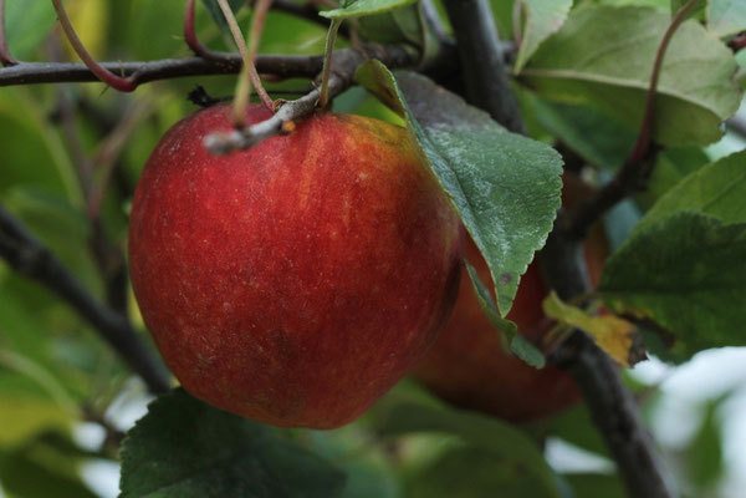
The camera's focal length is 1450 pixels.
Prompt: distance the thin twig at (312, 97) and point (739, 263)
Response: 11.3 centimetres

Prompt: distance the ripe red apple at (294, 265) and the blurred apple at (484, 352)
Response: 15.6 centimetres

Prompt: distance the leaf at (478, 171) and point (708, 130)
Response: 8.8 centimetres

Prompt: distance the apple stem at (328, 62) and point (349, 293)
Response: 4.8 centimetres

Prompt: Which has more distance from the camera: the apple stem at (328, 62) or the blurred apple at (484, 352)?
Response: the blurred apple

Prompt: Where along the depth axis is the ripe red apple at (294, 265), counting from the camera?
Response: 29.9 centimetres

